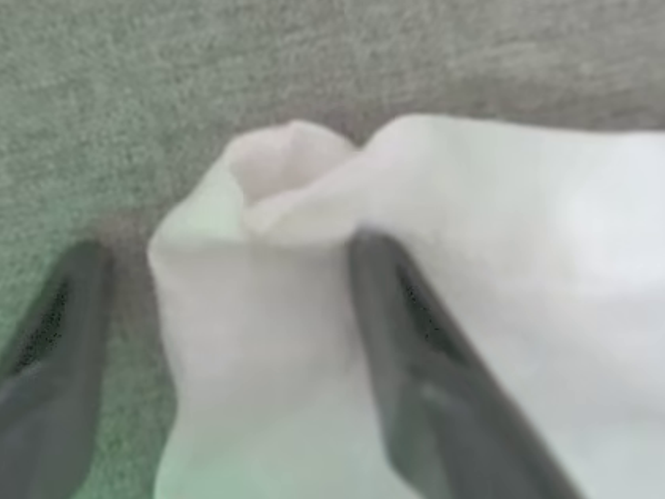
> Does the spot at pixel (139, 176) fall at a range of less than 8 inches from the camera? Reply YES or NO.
YES.
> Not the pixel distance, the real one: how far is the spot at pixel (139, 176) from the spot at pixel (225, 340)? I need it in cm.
2.8 centimeters.
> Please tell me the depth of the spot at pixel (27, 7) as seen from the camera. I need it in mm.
108 millimeters.
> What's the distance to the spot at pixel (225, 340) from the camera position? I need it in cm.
10.4 centimeters.
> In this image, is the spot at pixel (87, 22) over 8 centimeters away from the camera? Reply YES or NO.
YES.
